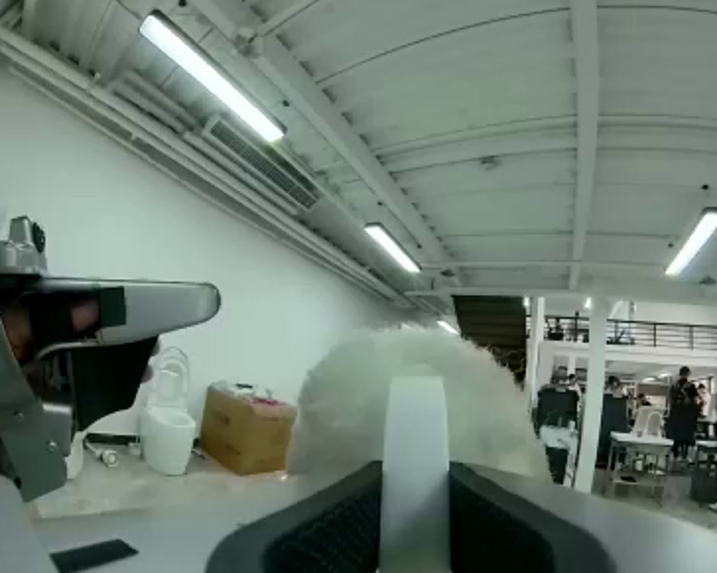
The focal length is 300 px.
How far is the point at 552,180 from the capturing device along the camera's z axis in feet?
7.062

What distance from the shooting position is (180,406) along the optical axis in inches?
100.41

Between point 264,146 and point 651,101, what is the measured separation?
9.708 ft

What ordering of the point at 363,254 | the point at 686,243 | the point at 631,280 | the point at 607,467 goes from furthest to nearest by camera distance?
the point at 363,254 > the point at 631,280 > the point at 607,467 > the point at 686,243

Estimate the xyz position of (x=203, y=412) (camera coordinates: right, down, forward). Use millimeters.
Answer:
(-1730, 1321, 3009)

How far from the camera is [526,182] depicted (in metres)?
2.303

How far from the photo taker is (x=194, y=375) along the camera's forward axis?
3002mm

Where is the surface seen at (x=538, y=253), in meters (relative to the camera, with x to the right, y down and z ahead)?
(2.257, -0.472, 3.356)

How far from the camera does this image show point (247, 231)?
3600 mm

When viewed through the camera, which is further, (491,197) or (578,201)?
(491,197)

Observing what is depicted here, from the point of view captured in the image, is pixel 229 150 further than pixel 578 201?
Yes

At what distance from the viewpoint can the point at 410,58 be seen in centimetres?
159.7

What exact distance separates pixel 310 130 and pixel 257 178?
832mm

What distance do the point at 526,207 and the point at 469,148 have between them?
961mm

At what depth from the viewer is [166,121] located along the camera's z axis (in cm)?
237.5

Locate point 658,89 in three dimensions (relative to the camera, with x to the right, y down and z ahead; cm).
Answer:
(166.2, -124.3, 105.4)

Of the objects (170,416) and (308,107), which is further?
(170,416)

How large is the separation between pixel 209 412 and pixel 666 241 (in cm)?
526.9

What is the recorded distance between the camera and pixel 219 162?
2.738m

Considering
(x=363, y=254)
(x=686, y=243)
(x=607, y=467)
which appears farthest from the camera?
(x=363, y=254)

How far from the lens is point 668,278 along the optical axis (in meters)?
2.706

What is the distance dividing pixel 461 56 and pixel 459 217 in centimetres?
185.5

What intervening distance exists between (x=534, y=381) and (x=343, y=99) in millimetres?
4396
